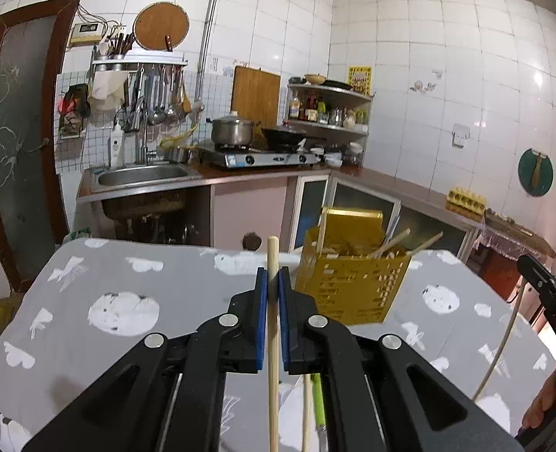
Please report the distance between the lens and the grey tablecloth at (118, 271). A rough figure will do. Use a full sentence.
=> Measured from the camera, the grey tablecloth at (118, 271) is 37 centimeters away.
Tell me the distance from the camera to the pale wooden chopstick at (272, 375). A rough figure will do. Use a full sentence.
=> The distance from the camera to the pale wooden chopstick at (272, 375) is 11 centimeters.
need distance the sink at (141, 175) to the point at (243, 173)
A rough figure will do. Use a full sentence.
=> As the crow flies, the sink at (141, 175) to the point at (243, 173) is 52 centimeters.
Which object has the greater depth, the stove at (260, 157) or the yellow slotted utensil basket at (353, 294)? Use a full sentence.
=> Between the stove at (260, 157) and the yellow slotted utensil basket at (353, 294), the more distant from the lens is the stove.
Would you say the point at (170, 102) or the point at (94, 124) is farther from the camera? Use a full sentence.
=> Of the point at (170, 102) and the point at (94, 124), the more remote from the camera is the point at (170, 102).
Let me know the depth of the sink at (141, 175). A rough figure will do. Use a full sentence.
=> The sink at (141, 175) sits 101 centimeters from the camera.
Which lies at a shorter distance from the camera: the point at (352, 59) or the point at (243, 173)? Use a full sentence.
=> Looking at the point at (352, 59) and the point at (243, 173), the camera sits closer to the point at (243, 173).
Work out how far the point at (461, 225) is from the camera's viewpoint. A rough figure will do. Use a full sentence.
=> The distance between the lens and the point at (461, 225) is 102 centimeters.
